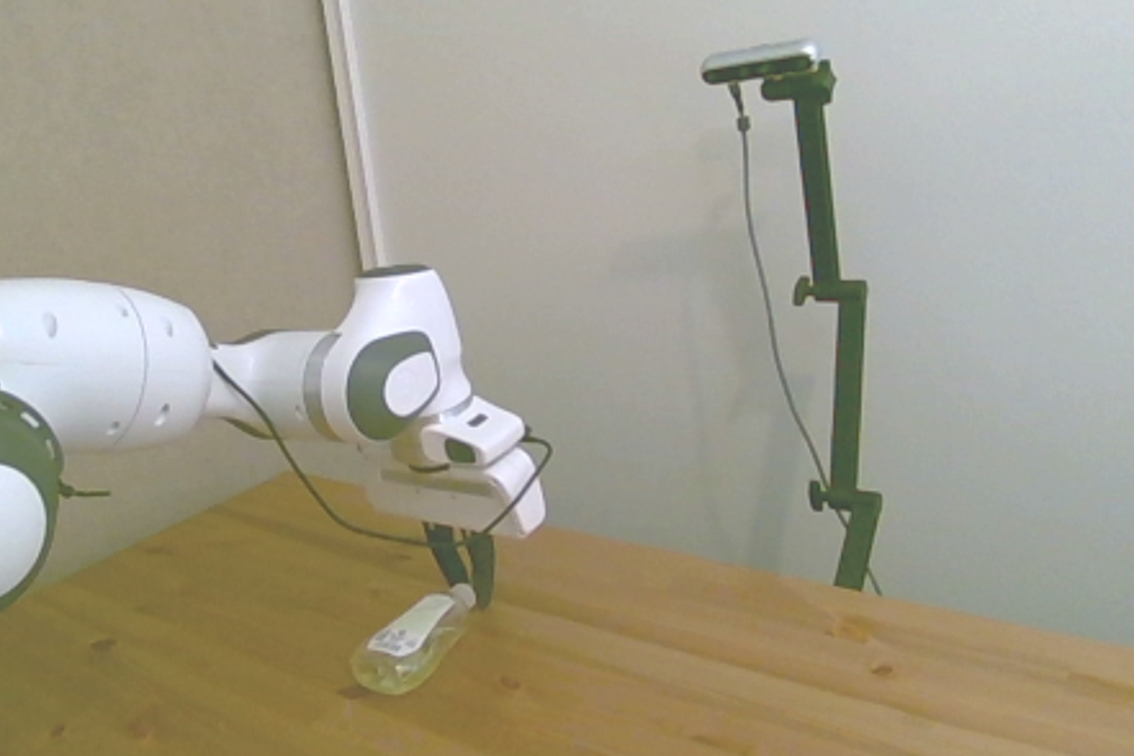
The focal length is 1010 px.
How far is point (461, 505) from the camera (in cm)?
93.5
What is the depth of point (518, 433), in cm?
89.9
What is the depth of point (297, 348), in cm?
84.9
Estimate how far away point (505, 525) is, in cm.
90.7
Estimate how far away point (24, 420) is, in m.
0.532
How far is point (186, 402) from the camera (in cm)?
64.5
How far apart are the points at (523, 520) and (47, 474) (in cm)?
46.8
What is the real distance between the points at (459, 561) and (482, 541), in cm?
6.4
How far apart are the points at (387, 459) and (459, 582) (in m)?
0.145
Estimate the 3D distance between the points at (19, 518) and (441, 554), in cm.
55.5
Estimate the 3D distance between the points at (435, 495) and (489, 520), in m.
0.063
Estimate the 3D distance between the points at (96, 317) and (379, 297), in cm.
30.2
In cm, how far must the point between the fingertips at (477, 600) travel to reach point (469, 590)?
1.5
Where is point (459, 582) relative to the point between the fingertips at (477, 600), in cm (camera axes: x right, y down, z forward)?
-1.8, -1.8, -0.1
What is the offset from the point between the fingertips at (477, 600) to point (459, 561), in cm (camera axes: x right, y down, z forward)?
-1.8, -3.9, -0.3
